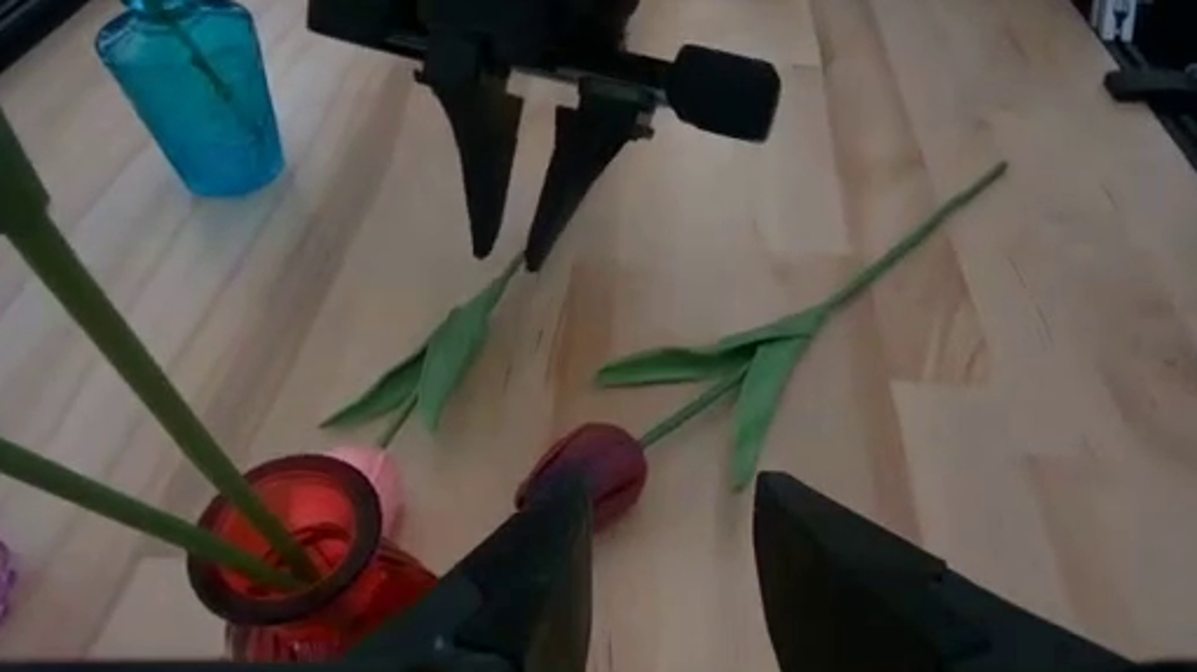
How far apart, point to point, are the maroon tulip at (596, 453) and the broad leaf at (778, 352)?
10.3 cm

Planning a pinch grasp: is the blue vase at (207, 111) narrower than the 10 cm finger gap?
yes

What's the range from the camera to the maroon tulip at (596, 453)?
26.7 cm

